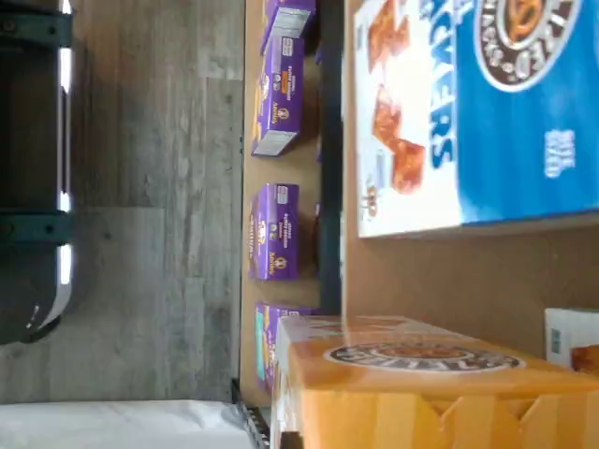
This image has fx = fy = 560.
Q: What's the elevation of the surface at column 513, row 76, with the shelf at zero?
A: 16.9 cm
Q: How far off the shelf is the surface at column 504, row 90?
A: 16.4 cm
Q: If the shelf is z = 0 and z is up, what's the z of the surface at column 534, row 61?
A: 18.1 cm
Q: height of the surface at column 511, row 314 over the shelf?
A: 0.0 cm
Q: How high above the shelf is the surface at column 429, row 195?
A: 10.5 cm
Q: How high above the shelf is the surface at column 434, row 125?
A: 11.2 cm
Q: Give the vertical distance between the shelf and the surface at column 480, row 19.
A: 15.1 cm
